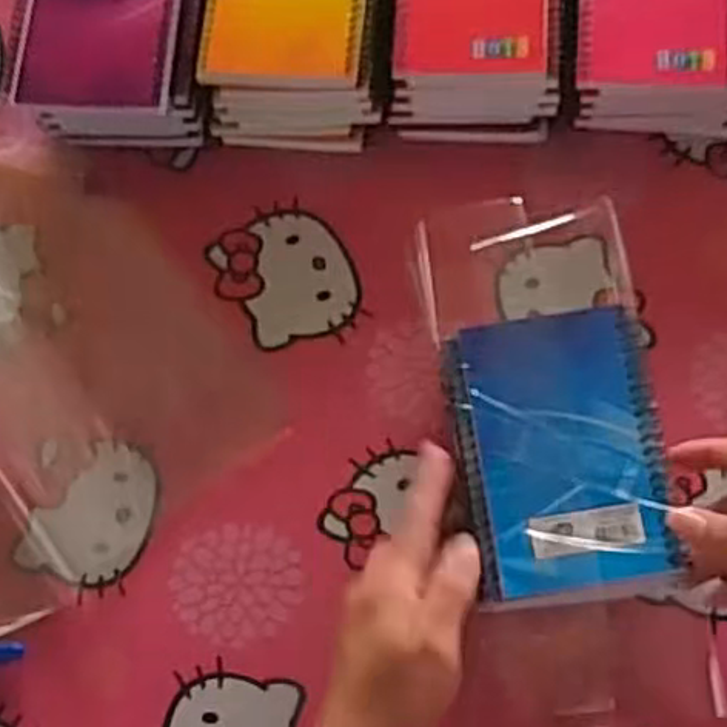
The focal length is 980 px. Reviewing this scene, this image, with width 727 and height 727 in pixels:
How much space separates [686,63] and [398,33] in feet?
0.505

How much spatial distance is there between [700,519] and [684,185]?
8.70 inches

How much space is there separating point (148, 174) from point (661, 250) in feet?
0.966

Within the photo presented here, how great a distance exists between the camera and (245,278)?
563mm

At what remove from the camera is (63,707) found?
477 mm

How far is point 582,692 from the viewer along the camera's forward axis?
45.3 cm

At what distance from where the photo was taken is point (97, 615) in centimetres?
49.5

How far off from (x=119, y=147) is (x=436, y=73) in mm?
189

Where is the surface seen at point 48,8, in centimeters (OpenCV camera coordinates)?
(-16.8, -18.6, 56.9)

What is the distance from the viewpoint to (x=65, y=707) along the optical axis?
477 mm

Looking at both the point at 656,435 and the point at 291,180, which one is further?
the point at 291,180

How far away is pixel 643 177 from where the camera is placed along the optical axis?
0.563 meters

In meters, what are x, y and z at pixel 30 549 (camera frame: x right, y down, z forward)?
(-0.173, 0.099, 0.511)

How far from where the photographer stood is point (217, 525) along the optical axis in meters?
0.508

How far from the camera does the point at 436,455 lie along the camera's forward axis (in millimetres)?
460

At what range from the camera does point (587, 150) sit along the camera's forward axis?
57.3 centimetres

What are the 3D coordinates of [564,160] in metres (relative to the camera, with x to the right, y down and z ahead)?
(0.114, -0.110, 0.572)

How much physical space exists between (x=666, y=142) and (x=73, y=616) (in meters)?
0.413

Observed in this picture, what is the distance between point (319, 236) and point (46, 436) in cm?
18.5
